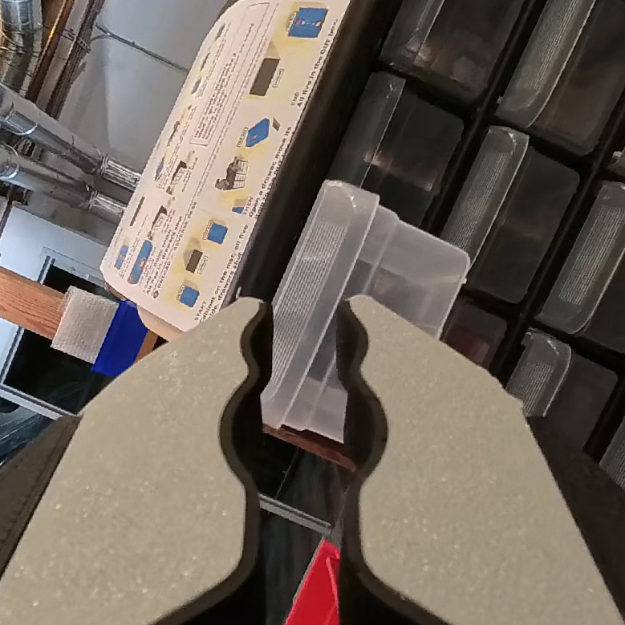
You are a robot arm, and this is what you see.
depth from camera for the point at 169,38 Answer: 467.4 cm
What's the distance to the point at 411,373 from the camera position? Answer: 10.3 cm
I need to know if the point at 257,429 is closer than 20 cm to the camera. Answer: yep
What's the distance to the point at 347,51 from the camera position? Answer: 22.7 cm
Tell me how far into the scene the point at 149,537 sits, measured from the camera. Answer: 7.3 cm
